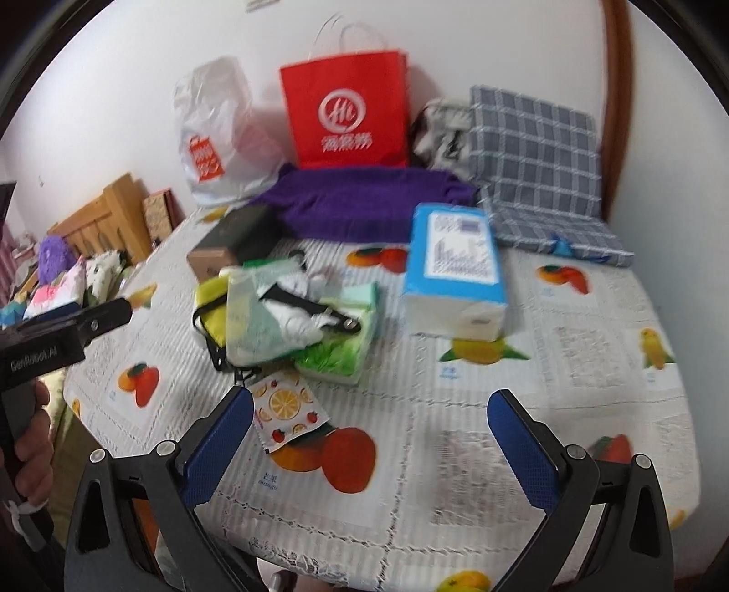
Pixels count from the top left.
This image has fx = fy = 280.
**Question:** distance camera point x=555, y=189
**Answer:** 0.389 metres from the camera.

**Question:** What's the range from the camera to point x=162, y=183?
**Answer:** Around 0.704 metres.

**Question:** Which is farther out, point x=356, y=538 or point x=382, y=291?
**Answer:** That's point x=382, y=291.

